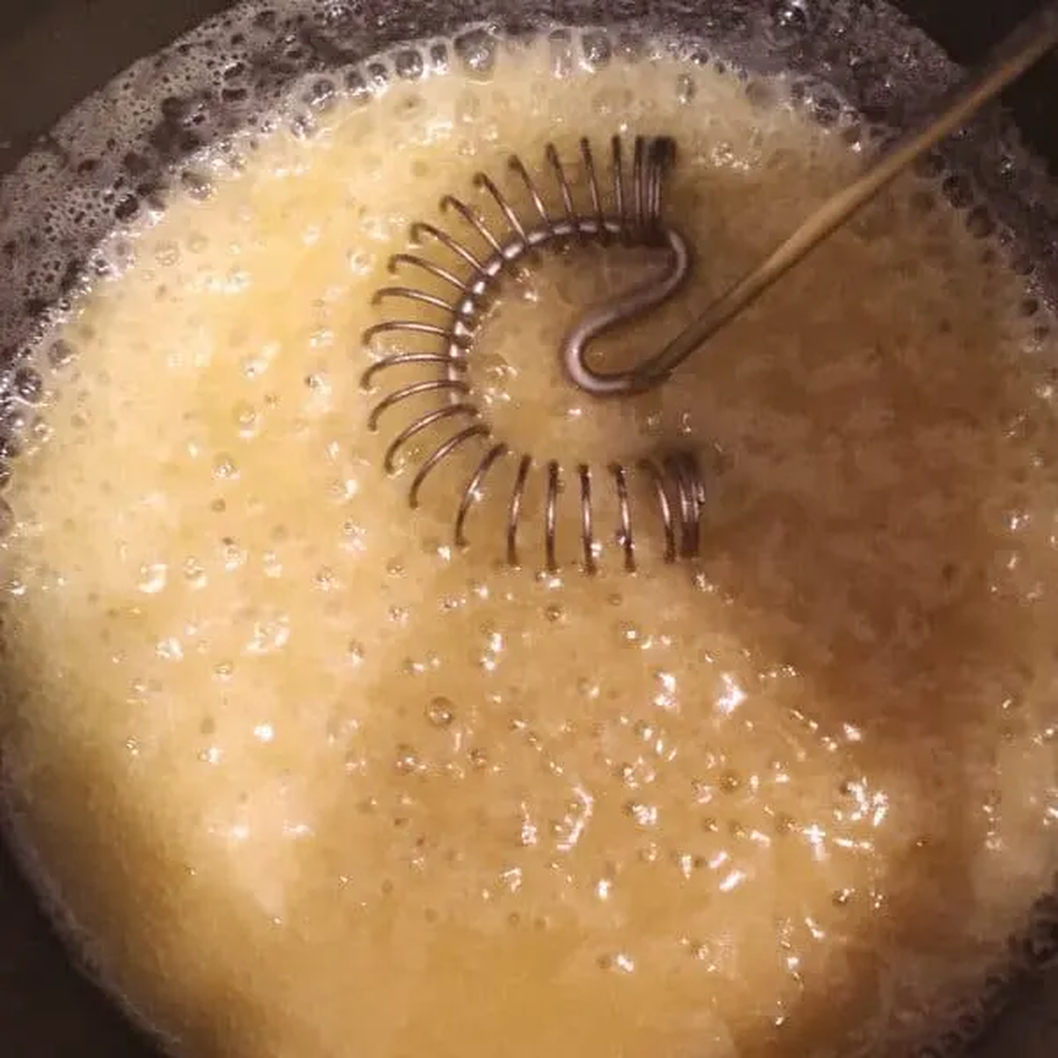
[request] Before I pick it up, is the metal whisk at pixel [462, 320] wider than 30 millimetres? Return a boolean.
[reply] true
[request] Looking at this photo, what's the depth of the metal whisk at pixel [462, 320]? Report lengths in millimeters. No need to be exact. Don't use digits.
[reply] three hundred seven millimetres
